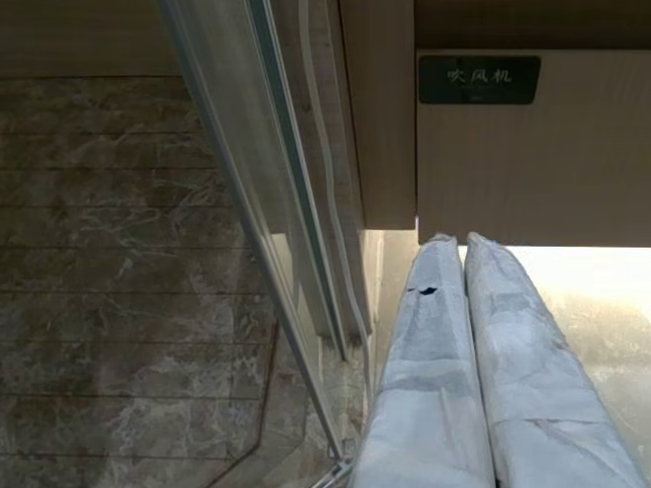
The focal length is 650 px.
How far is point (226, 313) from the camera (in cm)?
84.0
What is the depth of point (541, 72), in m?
0.523
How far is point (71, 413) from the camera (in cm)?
76.4
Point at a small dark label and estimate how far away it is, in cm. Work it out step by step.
Pixel: (458, 78)
Opposite edges: (419, 80), (537, 80)
Apparent span = 537 − 419 = 118 px
Real span ≈ 9.7 cm
Depth = focal length × real span / apparent span = 650 × 9.7 / 118 = 53.4 cm
